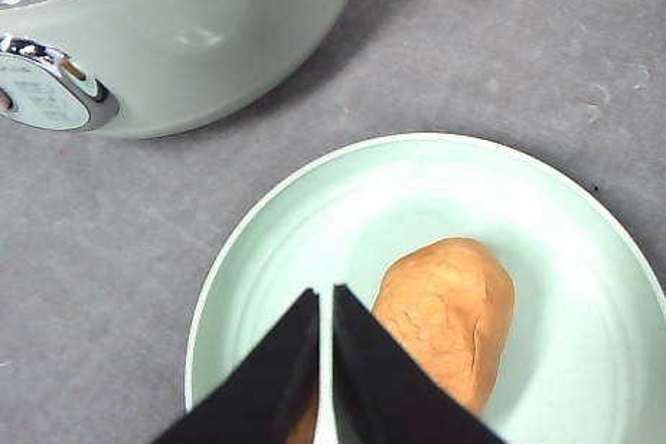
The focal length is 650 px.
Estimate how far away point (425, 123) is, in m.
0.339
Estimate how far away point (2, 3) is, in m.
0.254
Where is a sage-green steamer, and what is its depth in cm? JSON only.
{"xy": [211, 25], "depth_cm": 28.3}
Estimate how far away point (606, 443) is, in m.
0.258
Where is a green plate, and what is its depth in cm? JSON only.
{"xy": [283, 241], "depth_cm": 31.6}
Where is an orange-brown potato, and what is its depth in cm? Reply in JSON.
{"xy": [450, 314], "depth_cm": 23.9}
